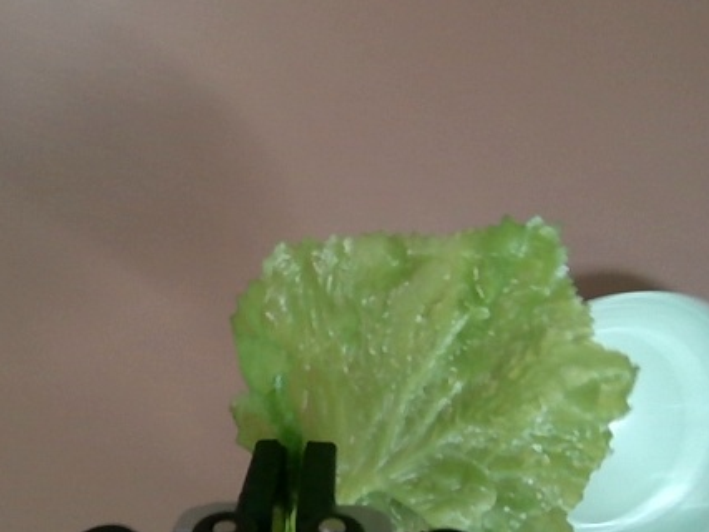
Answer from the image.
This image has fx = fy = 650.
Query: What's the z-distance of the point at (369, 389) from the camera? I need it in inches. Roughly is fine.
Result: Somewhere near 6 inches.
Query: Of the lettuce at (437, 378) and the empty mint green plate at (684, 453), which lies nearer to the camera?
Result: The lettuce, I think.
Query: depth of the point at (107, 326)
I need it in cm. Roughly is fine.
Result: The camera is 37 centimeters from the point at (107, 326).
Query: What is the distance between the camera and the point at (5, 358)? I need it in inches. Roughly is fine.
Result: Roughly 14 inches from the viewpoint.
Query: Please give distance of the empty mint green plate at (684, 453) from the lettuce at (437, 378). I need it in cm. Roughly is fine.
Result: Around 36 centimeters.
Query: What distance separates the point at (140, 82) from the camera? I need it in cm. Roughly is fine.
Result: Approximately 35 centimeters.
